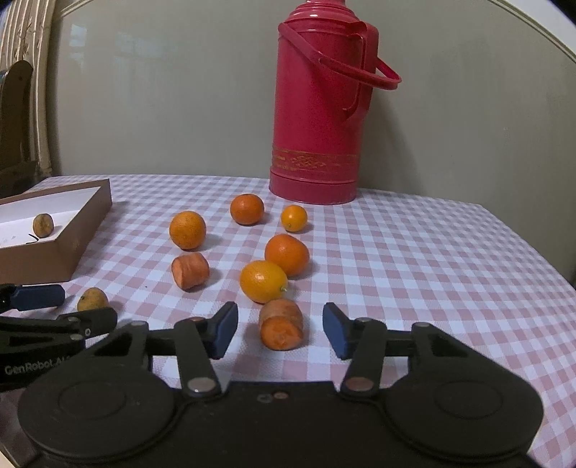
Comparing how far the spot at pixel <120, 351> and the spot at pixel <246, 321> are from the camera, the farther is the spot at pixel <246, 321>.
Seen from the camera, the spot at pixel <489, 322> lies further off than the spot at pixel <457, 425> by about 14.8 centimeters.
Between the spot at pixel <65, 192> and the spot at pixel <361, 277>, the one lying at greater depth is the spot at pixel <65, 192>.
The spot at pixel <331, 53> appears at a camera distance of 30.3 centimeters.
In the real scene, the spot at pixel <489, 322> and the spot at pixel <331, 53> are separated by 37.8 centimeters, point to point.
